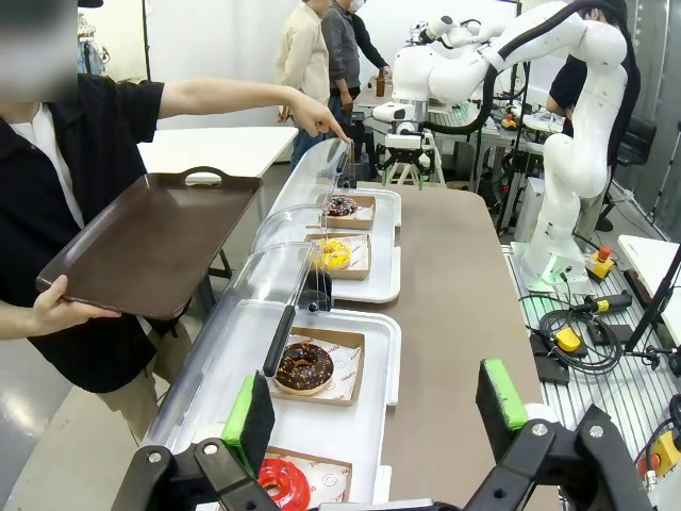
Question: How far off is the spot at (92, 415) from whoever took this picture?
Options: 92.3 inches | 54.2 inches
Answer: 54.2 inches

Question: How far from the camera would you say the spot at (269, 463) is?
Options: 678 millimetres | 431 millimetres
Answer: 431 millimetres

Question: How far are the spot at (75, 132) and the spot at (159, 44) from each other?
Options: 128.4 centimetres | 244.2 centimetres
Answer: 244.2 centimetres

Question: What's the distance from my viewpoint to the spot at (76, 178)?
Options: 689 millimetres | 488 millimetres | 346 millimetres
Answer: 488 millimetres

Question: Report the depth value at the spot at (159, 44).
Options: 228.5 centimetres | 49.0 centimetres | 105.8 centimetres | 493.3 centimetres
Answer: 228.5 centimetres

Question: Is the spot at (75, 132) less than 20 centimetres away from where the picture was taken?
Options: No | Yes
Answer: No

